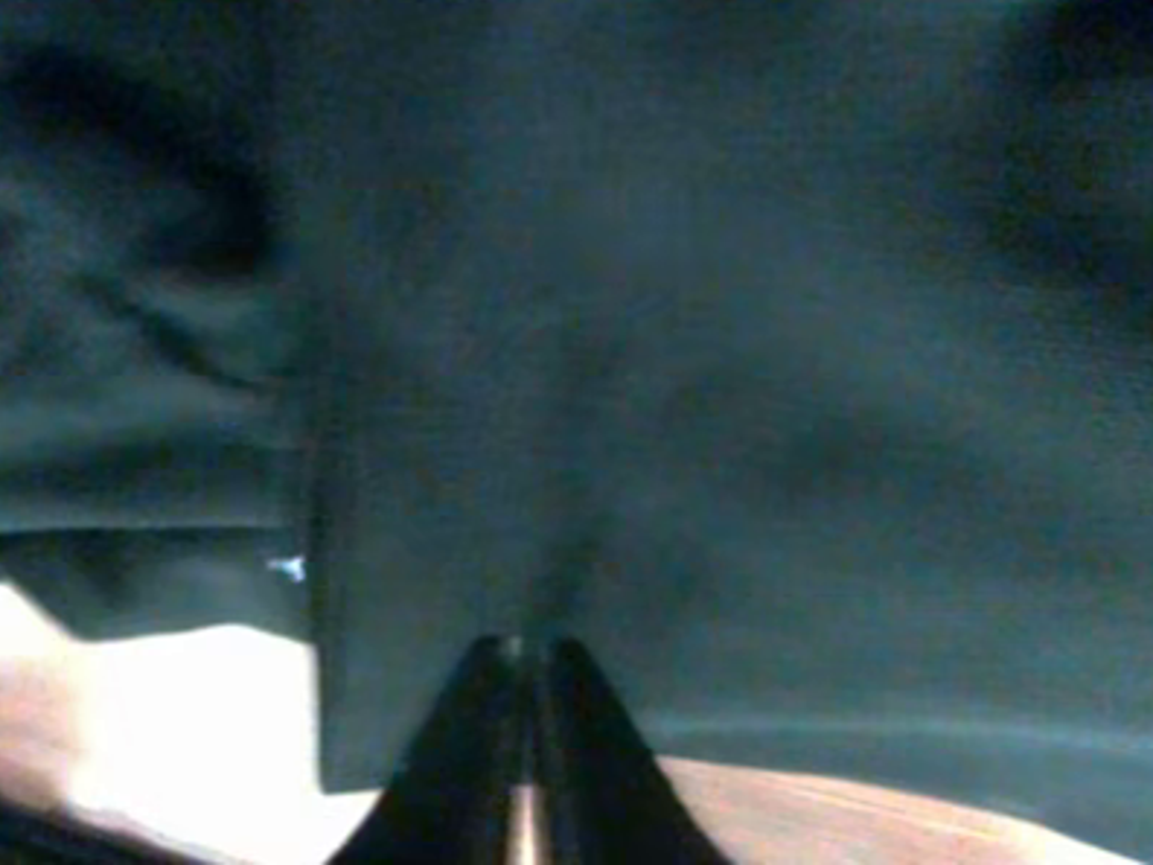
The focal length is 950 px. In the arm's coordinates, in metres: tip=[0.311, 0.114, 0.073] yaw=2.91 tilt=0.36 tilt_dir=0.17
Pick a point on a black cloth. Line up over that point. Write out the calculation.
Black cloth: at (723, 234)
Going straight down, the gripper lands at: (676, 320)
Offset right in the picture ≈ 0.005 m
Offset up in the picture ≈ 0.017 m
Picture right, in the arm's axes = (cos(yaw), sin(yaw)) = (cos(2.91), sin(2.91)) = (-0.973, 0.230)
Picture up, in the arm's axes = (-sin(yaw), cos(yaw)) = (-0.230, -0.973)
Move = offset right × picture right + offset up × picture up = 0.005 × (-0.973, 0.230) + 0.017 × (-0.230, -0.973) = (-0.009, -0.015) m
Goal = tip + move = (0.311, 0.114) + (-0.009, -0.015) = (0.302, 0.099) m
Distance to move = √((-0.009)² + (-0.015)²) = 0.017 m
Lined up already (within 0.02 m)? 0.017 < 0.02, so yes
